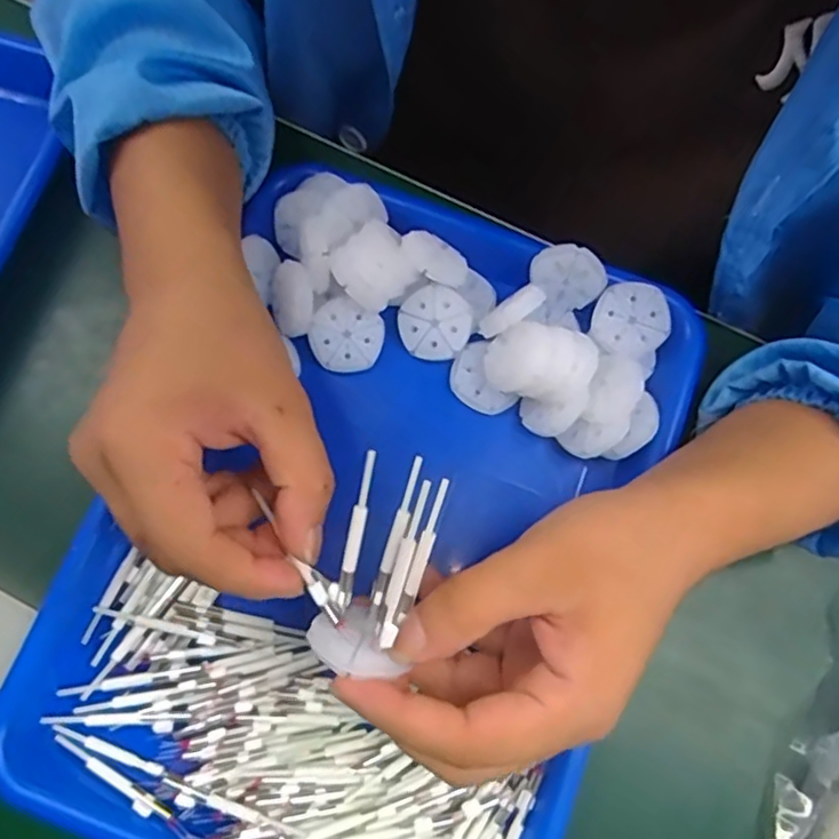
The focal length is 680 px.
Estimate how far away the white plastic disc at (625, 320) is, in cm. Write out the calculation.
Edges: (590, 321), (671, 321)
Real size ≈ 4.1 cm
Size in pixels = 671 - 590 = 81 px
Depth = focal length · real size / size in pixels = 680 · 4.1 / 81 = 34.4 cm
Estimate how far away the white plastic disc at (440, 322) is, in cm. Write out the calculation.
Edges: (434, 283), (434, 361)
Real size ≈ 4.1 cm
Size in pixels = 361 - 283 = 78 px
Depth = focal length · real size / size in pixels = 680 · 4.1 / 78 = 35.7 cm
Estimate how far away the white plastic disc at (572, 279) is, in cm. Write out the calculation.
Edges: (543, 311), (604, 267)
Real size ≈ 3.9 cm
Size in pixels = √((604 - 543)² + (311 - 267)²) = 75 px
Depth = focal length · real size / size in pixels = 680 · 3.9 / 75 = 35.4 cm
